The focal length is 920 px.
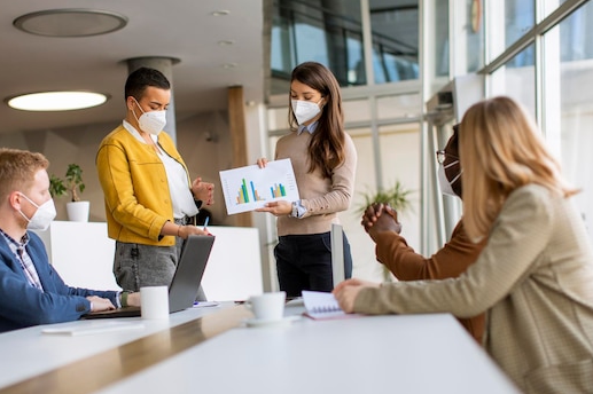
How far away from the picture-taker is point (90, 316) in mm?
2739

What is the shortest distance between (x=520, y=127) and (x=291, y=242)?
170 centimetres

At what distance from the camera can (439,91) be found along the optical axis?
10.0 m

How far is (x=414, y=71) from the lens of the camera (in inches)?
500

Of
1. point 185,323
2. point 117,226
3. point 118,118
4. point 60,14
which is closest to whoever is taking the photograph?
point 185,323

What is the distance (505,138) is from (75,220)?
5.32 metres

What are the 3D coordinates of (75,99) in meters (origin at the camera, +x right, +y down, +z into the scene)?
(-2.79, -1.24, 11.60)

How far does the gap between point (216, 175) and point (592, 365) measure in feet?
38.7

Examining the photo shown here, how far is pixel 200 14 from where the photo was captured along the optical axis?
818 centimetres

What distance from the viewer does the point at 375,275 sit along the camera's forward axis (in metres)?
12.5

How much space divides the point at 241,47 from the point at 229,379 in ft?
28.2

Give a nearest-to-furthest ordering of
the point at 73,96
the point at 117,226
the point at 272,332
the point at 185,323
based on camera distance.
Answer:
the point at 272,332, the point at 185,323, the point at 117,226, the point at 73,96

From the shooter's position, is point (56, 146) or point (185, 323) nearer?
point (185, 323)

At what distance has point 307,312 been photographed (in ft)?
7.40

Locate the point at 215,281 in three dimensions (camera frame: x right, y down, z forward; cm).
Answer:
(-83, 86, 938)

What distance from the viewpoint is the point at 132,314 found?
2.73 metres

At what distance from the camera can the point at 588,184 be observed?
18.0 ft

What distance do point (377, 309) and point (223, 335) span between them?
37 centimetres

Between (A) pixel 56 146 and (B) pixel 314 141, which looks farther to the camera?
(A) pixel 56 146

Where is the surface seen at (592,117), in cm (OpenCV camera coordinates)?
(172, -46, 540)

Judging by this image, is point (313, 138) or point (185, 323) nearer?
point (185, 323)

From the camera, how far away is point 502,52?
7801 mm

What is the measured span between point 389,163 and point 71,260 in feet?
23.9
